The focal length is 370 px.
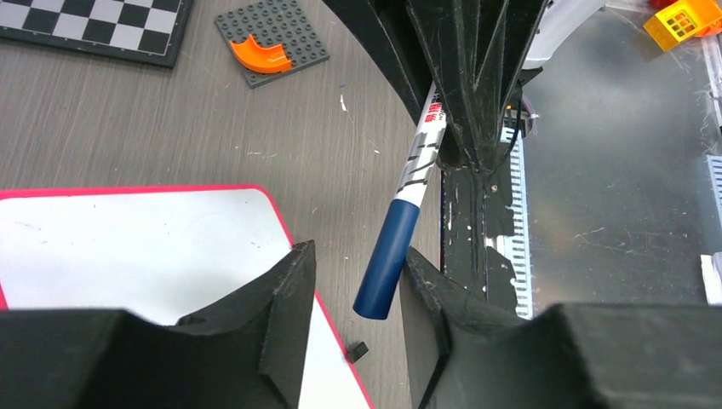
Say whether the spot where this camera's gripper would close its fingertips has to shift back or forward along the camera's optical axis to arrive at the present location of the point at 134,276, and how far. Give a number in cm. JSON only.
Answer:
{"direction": "forward", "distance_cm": 12.8}

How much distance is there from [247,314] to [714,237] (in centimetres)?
77.4

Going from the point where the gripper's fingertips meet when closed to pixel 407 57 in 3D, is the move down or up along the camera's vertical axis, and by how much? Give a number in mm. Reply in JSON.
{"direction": "up", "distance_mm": 74}

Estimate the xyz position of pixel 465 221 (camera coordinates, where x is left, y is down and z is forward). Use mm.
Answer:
(-149, 22, 523)

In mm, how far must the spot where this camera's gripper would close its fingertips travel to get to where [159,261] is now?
223

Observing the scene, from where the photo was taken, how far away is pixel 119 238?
28.2 centimetres

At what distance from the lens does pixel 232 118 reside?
0.51 m

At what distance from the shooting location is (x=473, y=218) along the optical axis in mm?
526

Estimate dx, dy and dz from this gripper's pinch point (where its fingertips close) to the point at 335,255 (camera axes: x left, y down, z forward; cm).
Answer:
(3.1, 4.6, 33.4)

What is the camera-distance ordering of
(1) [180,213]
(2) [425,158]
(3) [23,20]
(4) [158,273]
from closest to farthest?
(2) [425,158], (4) [158,273], (1) [180,213], (3) [23,20]

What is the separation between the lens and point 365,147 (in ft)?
1.74

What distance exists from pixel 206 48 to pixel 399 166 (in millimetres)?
329

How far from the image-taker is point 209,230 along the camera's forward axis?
0.36 meters

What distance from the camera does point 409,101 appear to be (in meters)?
0.15

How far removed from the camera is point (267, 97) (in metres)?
0.53

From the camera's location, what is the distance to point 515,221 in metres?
0.53

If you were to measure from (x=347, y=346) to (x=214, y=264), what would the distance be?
0.20 metres

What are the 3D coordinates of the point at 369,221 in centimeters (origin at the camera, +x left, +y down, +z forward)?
(-1.1, 2.1, 50.2)

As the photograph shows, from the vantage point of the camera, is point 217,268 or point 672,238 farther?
point 672,238

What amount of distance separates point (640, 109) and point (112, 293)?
78.7cm

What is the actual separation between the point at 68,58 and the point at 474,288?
63.6 cm

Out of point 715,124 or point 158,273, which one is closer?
point 158,273

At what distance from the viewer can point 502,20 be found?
135mm

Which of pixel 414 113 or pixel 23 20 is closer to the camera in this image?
pixel 414 113

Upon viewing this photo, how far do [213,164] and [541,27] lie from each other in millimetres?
420

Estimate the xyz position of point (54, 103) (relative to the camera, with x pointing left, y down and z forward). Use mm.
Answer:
(403, -135, 477)

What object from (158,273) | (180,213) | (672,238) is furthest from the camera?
(672,238)
